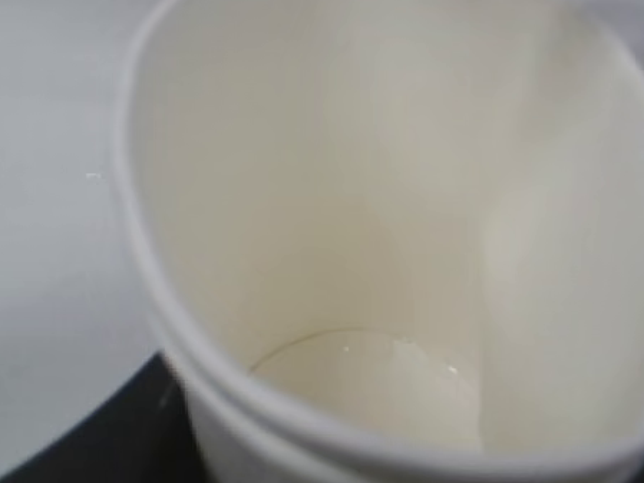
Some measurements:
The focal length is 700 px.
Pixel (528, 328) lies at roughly 10.3 cm from the camera.
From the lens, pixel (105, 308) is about 22.6 cm away.
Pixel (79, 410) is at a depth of 20.2 cm.
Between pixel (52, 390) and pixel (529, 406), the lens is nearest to pixel (529, 406).
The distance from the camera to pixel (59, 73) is 31.5 cm.
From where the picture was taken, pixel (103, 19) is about 34.6 cm away.
